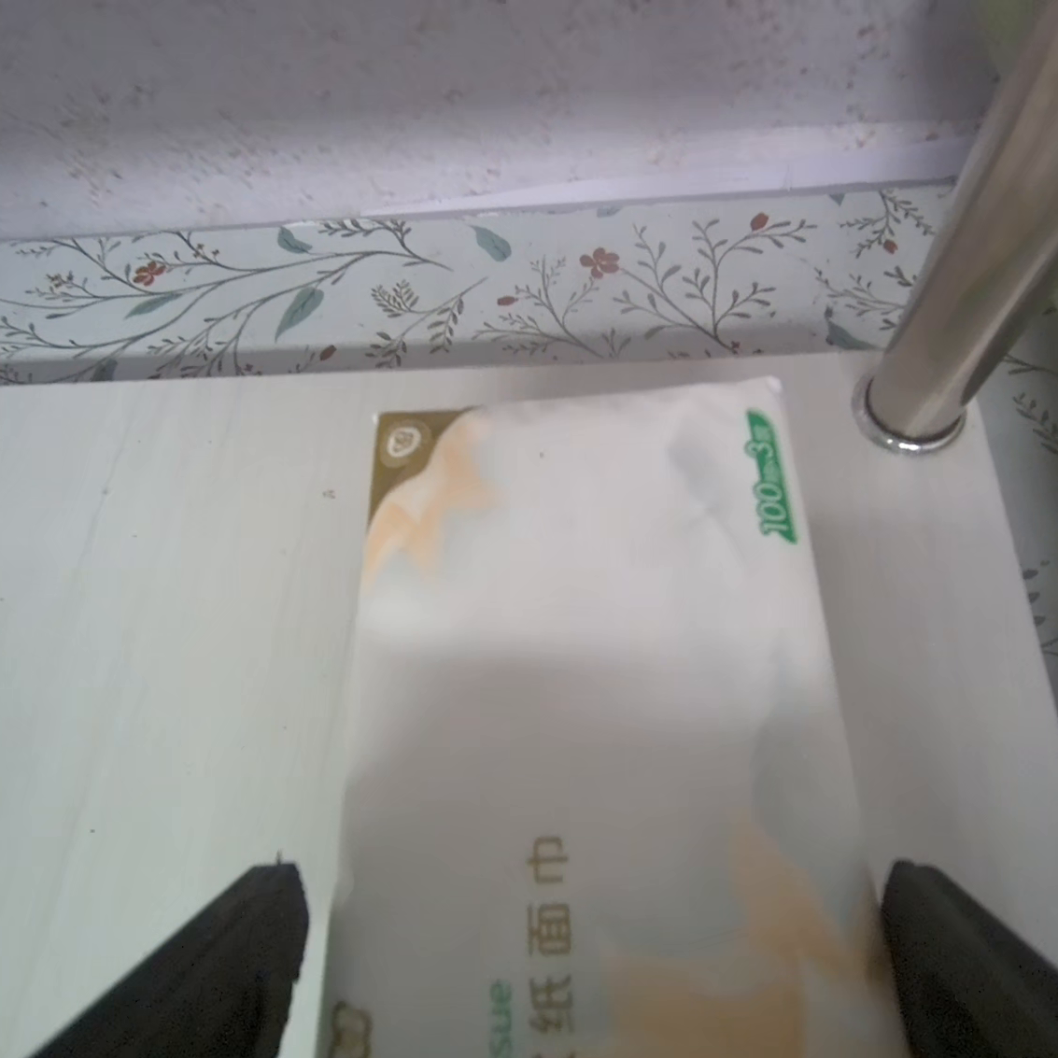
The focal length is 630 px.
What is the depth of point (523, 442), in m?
0.124
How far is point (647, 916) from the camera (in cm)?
8.8
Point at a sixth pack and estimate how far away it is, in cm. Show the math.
Location: (597, 632)
Edge pixels: (347, 749), (849, 749)
Span in the image = 849 - 347 = 502 px
Real span ≈ 8.2 cm
Distance = focal length × real span / span in the image = 630 × 8.2 / 502 = 10.3 cm
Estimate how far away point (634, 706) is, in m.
0.100
